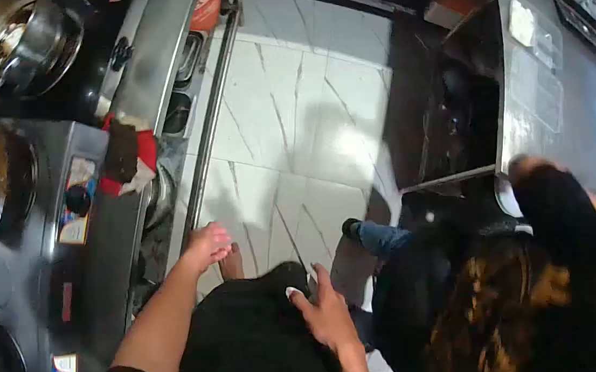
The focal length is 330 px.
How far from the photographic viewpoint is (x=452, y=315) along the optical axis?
0.443 meters

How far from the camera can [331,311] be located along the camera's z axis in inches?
19.66

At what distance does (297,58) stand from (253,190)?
667 millimetres

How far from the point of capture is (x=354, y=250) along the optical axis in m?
1.398

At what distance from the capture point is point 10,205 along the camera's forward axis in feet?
1.529

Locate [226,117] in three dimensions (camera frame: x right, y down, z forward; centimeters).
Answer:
(-31.4, -31.4, 146.0)

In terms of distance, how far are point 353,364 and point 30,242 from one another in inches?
24.26

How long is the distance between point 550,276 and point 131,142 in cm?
74.9

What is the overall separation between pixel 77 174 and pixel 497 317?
0.730 m

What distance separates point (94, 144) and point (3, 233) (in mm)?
270

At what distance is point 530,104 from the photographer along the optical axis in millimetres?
719

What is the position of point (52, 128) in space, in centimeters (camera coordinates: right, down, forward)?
(-45.7, -12.6, 50.1)

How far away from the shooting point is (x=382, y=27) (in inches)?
60.68

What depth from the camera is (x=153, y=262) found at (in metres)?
1.209

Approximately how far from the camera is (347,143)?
1.497 metres

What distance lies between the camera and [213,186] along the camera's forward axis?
55.54 inches

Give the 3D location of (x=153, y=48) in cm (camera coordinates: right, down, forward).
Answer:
(-30.4, -31.5, 64.3)
